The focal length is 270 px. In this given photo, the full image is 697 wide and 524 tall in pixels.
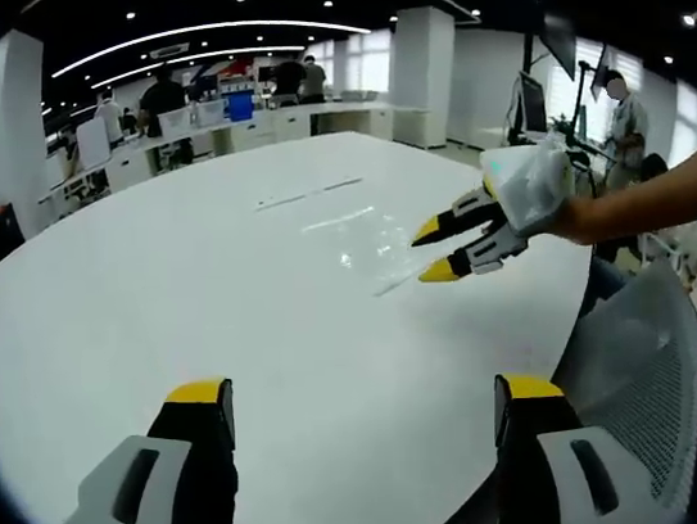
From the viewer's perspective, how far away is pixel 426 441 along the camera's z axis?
198 mm

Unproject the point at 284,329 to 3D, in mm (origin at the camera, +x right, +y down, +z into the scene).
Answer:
(-75, 79, 308)

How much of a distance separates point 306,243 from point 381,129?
3327mm

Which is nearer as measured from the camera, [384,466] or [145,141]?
[384,466]

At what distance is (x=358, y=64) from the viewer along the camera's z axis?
5.07 m

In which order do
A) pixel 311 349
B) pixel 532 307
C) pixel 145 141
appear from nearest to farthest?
1. pixel 311 349
2. pixel 532 307
3. pixel 145 141

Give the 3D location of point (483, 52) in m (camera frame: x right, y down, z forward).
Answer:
(2.464, -3.899, 3.469)

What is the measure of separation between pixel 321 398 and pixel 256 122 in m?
2.51

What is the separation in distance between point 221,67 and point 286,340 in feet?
23.23

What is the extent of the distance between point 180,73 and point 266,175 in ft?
21.27

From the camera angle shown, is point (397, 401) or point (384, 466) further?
point (397, 401)

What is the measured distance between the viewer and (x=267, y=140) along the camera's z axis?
2319 millimetres

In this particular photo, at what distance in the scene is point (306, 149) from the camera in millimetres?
991

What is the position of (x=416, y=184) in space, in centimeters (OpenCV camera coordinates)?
(17.8, -20.3, 68.0)

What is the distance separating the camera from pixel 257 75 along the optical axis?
4.11 meters

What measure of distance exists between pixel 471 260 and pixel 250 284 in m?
0.29

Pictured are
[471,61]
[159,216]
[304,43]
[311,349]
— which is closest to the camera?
[311,349]

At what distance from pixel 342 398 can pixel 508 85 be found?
5385mm

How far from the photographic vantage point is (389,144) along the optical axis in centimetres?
107.9

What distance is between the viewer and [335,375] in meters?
0.26

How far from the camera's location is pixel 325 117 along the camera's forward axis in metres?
3.57

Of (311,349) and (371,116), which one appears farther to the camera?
(371,116)

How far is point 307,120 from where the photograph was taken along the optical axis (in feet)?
8.20
